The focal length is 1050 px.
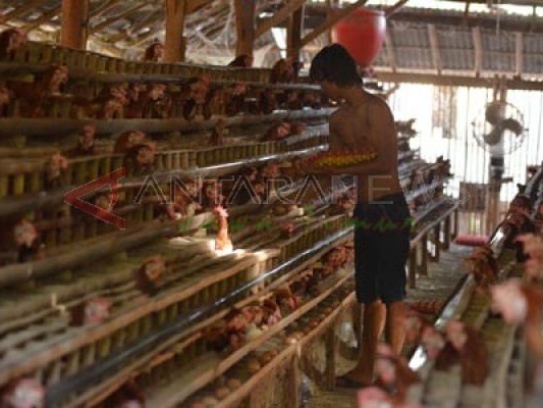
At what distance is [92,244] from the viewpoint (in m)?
5.60

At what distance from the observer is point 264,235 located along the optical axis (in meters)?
8.11

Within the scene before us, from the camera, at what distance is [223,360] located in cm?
619

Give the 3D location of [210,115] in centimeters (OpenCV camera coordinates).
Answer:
(-47, -67, 803)

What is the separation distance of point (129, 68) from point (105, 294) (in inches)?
92.2

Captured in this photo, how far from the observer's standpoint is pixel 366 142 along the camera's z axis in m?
7.26

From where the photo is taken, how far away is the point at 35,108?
576 centimetres

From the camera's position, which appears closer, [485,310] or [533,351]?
[533,351]

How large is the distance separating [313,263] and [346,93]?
2.14 metres

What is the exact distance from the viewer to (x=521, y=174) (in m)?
22.5

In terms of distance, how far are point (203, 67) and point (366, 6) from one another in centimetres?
1022

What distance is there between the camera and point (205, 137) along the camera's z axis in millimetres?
8108

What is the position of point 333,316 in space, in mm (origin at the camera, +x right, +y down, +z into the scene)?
(529, 957, 8939)

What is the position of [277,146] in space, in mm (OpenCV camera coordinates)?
(54, -510, 9313)

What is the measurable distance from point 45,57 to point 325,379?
396 cm

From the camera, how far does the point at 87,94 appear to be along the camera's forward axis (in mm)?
6609

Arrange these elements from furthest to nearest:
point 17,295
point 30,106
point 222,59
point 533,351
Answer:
point 222,59 > point 30,106 > point 17,295 > point 533,351

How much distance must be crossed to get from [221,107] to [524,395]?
5260 millimetres

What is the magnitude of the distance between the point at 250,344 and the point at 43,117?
196cm

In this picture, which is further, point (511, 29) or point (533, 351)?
point (511, 29)

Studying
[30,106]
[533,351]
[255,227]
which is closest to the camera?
[533,351]

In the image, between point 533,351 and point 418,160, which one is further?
point 418,160

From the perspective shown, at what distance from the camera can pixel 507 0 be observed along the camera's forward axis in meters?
18.5
